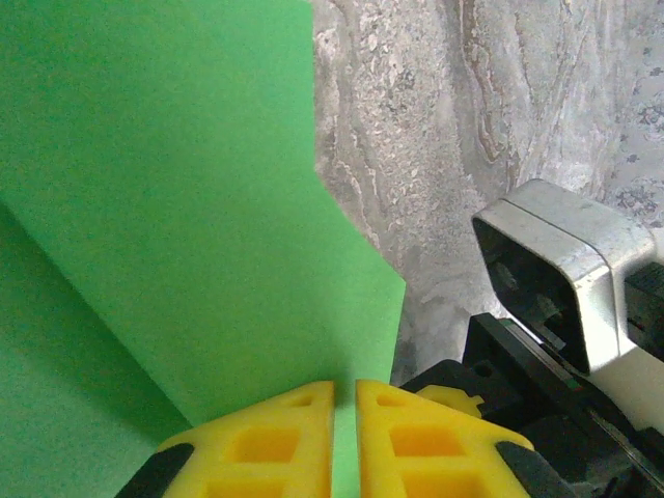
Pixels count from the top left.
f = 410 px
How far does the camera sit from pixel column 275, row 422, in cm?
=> 7.0 centimetres
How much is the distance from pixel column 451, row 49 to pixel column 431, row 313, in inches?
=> 4.1 inches
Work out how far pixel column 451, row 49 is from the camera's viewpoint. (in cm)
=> 13.8 centimetres
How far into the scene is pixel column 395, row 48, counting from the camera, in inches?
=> 4.5 inches
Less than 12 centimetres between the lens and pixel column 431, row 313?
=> no
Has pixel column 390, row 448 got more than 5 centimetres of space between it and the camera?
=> yes
